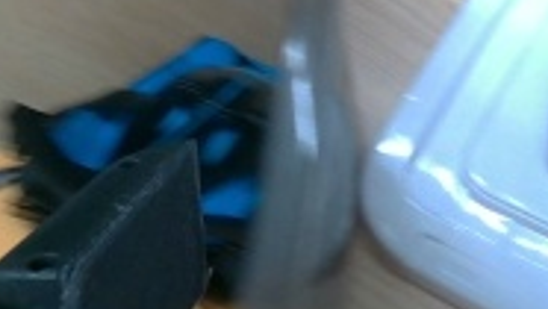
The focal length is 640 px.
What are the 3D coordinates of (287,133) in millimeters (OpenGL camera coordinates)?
(3, 4, -129)

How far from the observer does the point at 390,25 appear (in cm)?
30.2

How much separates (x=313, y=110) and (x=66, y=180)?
64mm

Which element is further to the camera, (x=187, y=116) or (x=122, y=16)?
(x=122, y=16)

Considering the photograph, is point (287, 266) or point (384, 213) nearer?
point (287, 266)

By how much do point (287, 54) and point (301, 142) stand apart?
22 millimetres

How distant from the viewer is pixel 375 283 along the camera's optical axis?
24.5 centimetres

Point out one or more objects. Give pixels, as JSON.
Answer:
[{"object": "clear wall", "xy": [299, 151]}]

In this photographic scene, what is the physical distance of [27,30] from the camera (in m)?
0.368

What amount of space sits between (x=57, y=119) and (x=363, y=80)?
0.156 metres

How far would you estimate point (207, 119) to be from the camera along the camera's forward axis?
0.187 meters

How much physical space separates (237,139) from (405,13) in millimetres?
154

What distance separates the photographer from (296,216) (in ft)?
0.411

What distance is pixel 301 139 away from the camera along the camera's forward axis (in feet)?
0.420

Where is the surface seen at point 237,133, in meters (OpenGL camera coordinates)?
(-0.009, 0.006, -0.184)

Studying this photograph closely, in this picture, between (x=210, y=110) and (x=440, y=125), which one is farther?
(x=440, y=125)

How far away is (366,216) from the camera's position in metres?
0.258

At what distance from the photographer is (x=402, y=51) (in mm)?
293
